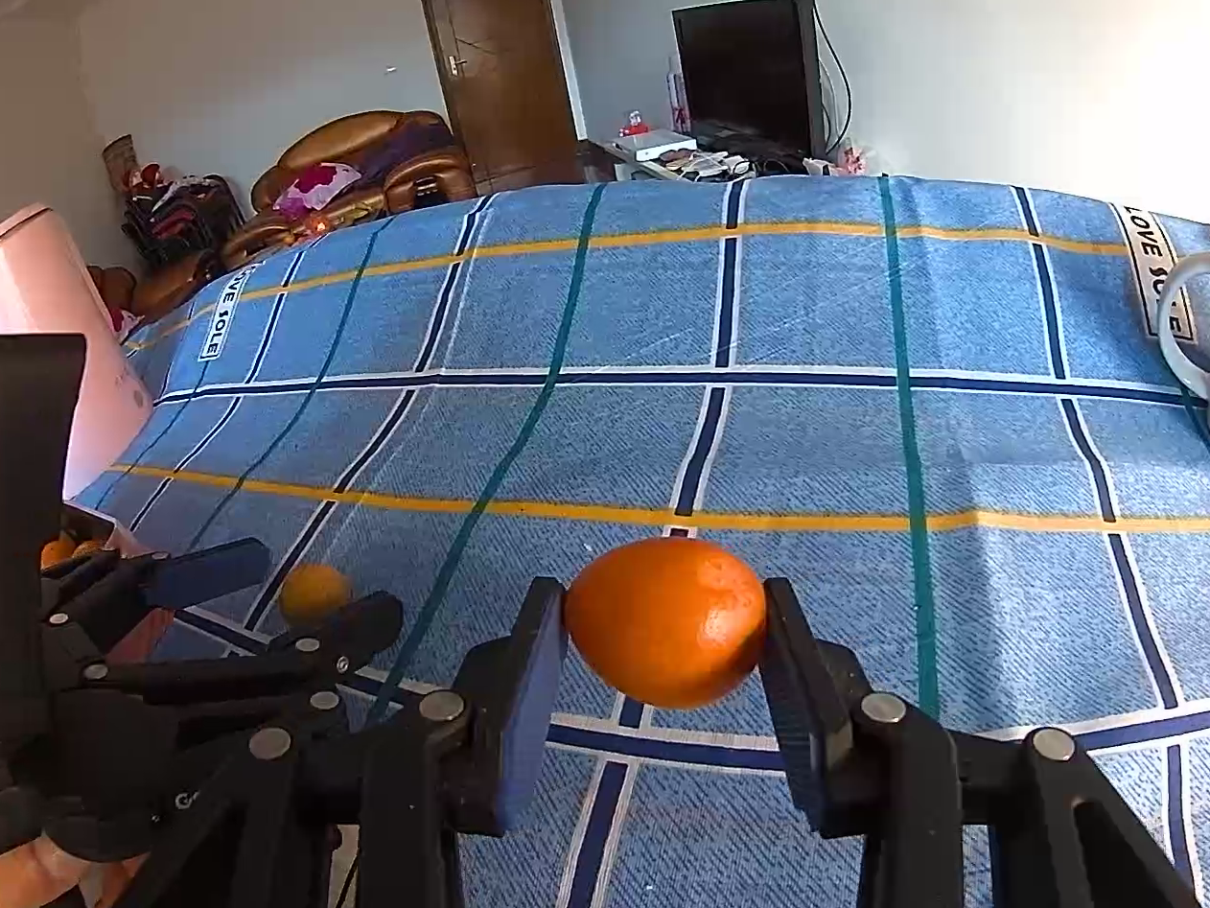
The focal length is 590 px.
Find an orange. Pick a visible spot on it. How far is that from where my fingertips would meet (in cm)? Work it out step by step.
Where the fingertips would meet: at (661, 604), depth ~ 12.9 cm
Orange: at (667, 618), depth ~ 9.7 cm
Forward = object depth - fingertip depth = 9.7 - 12.9 = -3.2 cm
Right of the fingertips ~ 0.1 cm
Down from the fingertips ~ -0.6 cm
Straight-line distance = sqrt(forward**2 + right**2 + down**2) = sqrt((-3.2)**2 + 0.1**2 + (-0.6)**2) = 3.3 cm
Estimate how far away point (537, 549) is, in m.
0.197
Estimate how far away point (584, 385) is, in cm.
26.1
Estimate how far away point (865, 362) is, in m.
0.239
